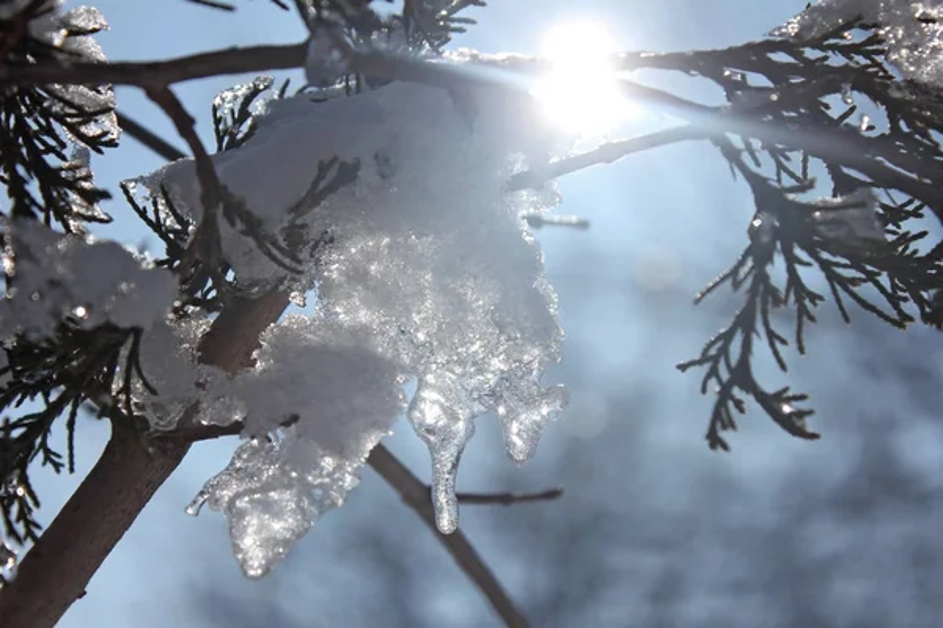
camera proximity the tree branch @ (x=602, y=156) vs the clump of snow @ (x=384, y=295): the tree branch
point (x=454, y=255) camera range: 32 cm
est. distance the clump of snow @ (x=384, y=295) to the tree branch @ (x=602, y=156): 8 cm
camera range to point (x=349, y=449): 31 cm
point-to-point distance point (x=93, y=73)–point (x=349, y=449): 12 cm
point (x=454, y=255) ↔ point (x=360, y=352) distance: 4 cm
point (x=93, y=73) z distance from camera: 25 cm
